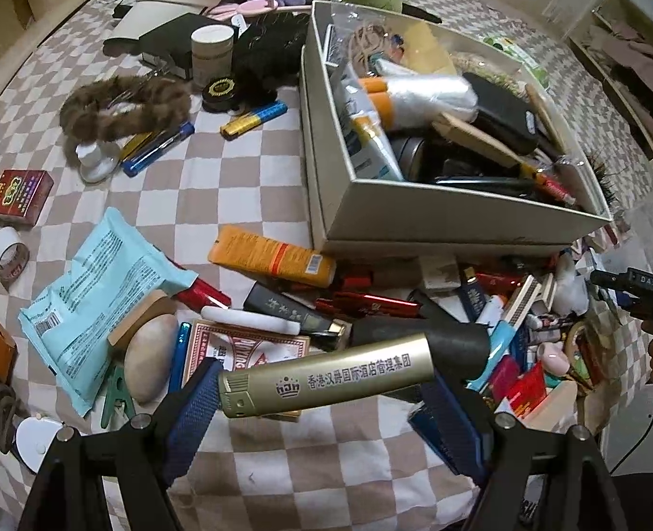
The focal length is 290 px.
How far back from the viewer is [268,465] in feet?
0.581

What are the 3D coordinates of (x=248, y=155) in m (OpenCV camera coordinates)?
(-0.077, -0.111, 0.273)

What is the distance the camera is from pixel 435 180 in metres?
0.171

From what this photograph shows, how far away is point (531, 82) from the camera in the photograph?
0.273 metres

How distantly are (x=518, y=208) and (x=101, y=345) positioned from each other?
30.7 centimetres

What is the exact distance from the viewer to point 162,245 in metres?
0.224

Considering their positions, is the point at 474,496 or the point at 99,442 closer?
the point at 99,442

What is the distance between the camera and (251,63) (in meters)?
0.245

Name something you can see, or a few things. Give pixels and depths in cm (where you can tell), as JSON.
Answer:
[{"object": "grey cardboard box", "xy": [466, 211], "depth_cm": 17.8}, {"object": "gold lighter", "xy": [328, 376], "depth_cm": 9.7}, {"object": "orange tube", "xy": [270, 256], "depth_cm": 22.3}, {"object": "red box", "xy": [20, 192]}, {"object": "tape roll", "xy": [10, 256]}, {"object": "light blue pouch", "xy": [99, 299], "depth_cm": 17.0}]

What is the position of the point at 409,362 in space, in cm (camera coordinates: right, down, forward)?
(2.9, 3.3, 9.6)

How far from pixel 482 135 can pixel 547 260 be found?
0.729 feet

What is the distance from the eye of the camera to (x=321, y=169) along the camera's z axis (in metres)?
0.206

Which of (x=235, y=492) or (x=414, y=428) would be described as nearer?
(x=235, y=492)

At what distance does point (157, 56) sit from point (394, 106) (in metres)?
0.338

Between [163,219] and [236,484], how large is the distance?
228 mm

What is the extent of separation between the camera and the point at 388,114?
0.550 feet

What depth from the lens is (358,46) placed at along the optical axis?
209 mm
